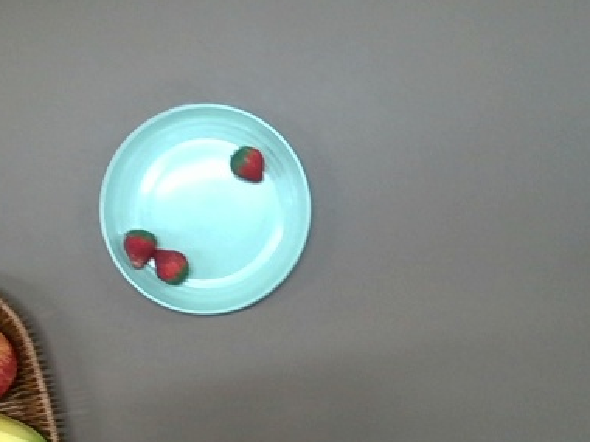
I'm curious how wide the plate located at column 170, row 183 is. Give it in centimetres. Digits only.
19.8
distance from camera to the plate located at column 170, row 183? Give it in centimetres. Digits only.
58.8
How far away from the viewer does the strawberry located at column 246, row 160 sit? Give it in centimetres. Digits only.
55.6
